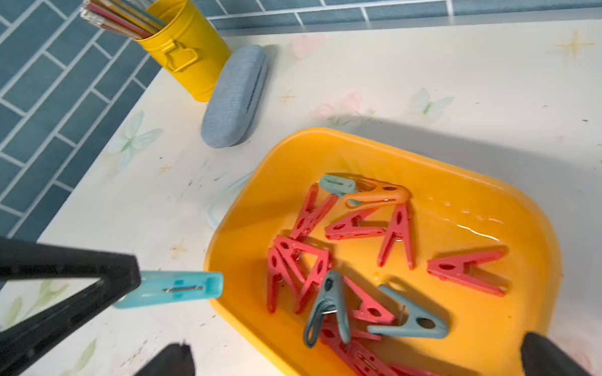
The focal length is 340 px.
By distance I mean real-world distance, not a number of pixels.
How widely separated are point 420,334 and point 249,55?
1.292 ft

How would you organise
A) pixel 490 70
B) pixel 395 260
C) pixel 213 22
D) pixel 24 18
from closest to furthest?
pixel 395 260, pixel 490 70, pixel 24 18, pixel 213 22

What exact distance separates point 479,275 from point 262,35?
476 millimetres

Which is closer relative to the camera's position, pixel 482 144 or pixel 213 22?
pixel 482 144

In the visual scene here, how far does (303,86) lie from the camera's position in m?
0.458

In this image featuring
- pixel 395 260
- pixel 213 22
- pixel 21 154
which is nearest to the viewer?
pixel 395 260

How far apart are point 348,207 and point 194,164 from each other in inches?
9.87

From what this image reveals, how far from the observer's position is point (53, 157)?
2.092 ft

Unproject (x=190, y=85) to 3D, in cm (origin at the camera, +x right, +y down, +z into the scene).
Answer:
(-15.8, -14.3, 52.2)

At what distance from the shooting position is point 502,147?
0.949 ft

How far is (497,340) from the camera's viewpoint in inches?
9.13

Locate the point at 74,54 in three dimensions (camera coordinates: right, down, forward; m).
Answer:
(-0.381, -0.216, 0.626)

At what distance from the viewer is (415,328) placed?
0.251 meters

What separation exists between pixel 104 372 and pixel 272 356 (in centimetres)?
24.9

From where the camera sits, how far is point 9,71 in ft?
1.863

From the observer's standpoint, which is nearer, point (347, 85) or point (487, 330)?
point (487, 330)

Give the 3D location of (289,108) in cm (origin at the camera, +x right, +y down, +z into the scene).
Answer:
(-1.2, -9.9, 45.1)

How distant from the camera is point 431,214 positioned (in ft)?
0.958

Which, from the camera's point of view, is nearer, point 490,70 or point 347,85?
point 490,70

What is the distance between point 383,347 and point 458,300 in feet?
0.220

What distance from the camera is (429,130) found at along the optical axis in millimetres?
335

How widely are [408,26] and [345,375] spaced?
0.385 m

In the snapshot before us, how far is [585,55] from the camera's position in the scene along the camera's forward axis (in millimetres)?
286
